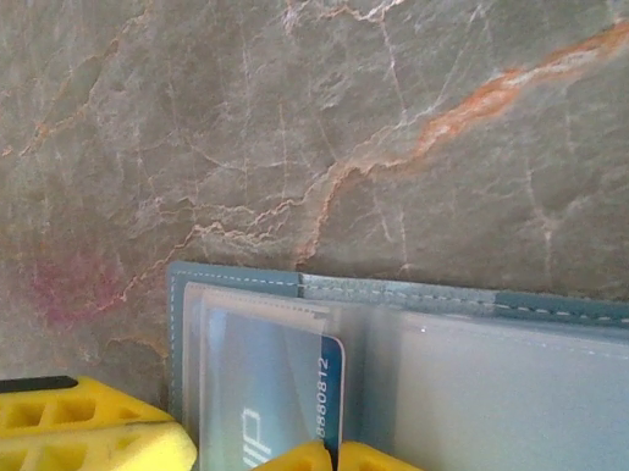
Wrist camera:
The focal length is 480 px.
**To widen the gap between the wallet at x=573, y=411 and the blue VIP card at x=272, y=387 by moving only the wallet at x=573, y=411, should it be shoved right or left in the image?**
Right.

**If the image is rotated 180 degrees, which side of the blue VIP card at x=272, y=387 does the wallet at x=573, y=411 end up on: right or left?**
Left.

